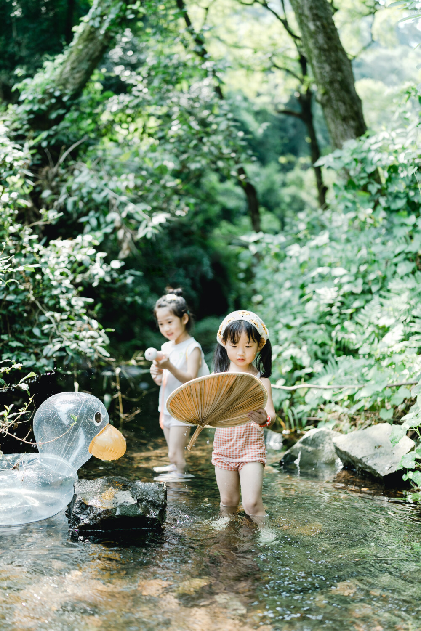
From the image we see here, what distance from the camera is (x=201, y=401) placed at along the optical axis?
269 centimetres

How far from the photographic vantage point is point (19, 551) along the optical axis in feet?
8.20

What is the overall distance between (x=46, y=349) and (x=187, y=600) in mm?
2814

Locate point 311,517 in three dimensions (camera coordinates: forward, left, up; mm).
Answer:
(3105, -615, -1233)

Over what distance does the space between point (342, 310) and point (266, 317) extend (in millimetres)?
1771

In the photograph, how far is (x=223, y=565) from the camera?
2.43 metres

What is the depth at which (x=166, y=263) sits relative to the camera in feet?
36.0

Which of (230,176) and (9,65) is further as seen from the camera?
(9,65)

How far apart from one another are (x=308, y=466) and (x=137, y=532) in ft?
6.38

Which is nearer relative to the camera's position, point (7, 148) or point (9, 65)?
point (7, 148)

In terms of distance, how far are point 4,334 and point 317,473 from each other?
2971 millimetres

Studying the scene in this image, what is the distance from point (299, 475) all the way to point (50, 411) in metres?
2.12

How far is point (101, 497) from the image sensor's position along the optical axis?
2.79m

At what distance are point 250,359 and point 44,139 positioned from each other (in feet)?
16.7

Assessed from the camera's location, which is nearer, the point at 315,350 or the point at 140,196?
the point at 315,350

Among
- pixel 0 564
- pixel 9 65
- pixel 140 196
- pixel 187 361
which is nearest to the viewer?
pixel 0 564

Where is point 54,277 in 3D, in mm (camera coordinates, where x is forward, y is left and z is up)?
(4652, 1421, 348)

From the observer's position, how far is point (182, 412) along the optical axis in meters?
2.77

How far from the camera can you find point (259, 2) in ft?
36.7

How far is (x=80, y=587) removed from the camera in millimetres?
2170

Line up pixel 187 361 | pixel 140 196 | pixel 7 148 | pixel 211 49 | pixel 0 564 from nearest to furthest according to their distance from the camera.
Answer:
pixel 0 564 < pixel 187 361 < pixel 7 148 < pixel 140 196 < pixel 211 49

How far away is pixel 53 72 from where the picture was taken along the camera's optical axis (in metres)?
6.66

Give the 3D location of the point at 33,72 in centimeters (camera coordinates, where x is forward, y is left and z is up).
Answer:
(1016, 353, 484)
